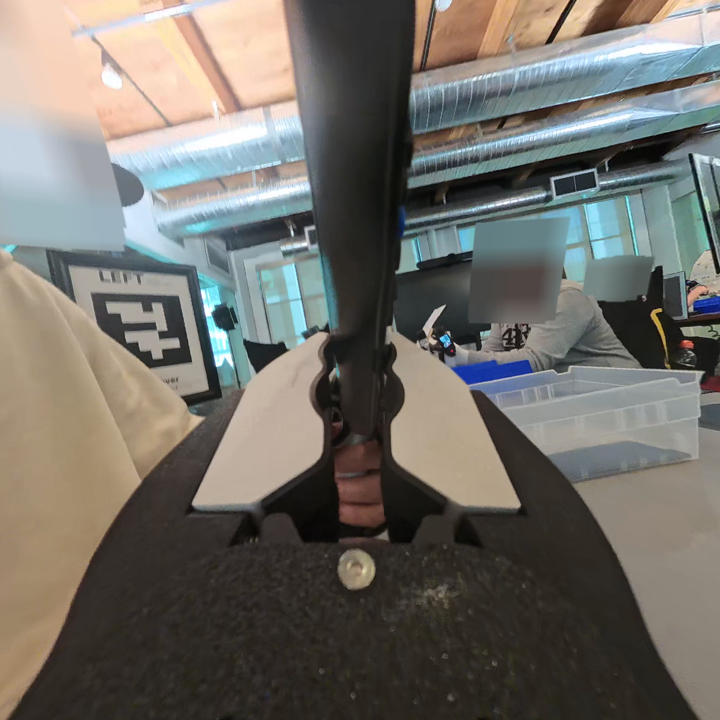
Operator: What's the distance to the surface at (374, 440) from the camera position in inches? Answer in JSON.
Robot: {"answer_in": 8.3}
Operator: What's the distance to the surface at (301, 249) from the camera position in inches? Answer in JSON.
Robot: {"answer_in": 188.1}
Operator: What's the distance to the surface at (500, 80) from the camera position in inches? Answer in JSON.
Robot: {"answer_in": 98.1}
Operator: What's the distance to the surface at (422, 376) from the camera position in inches? Answer in JSON.
Robot: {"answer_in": 3.9}
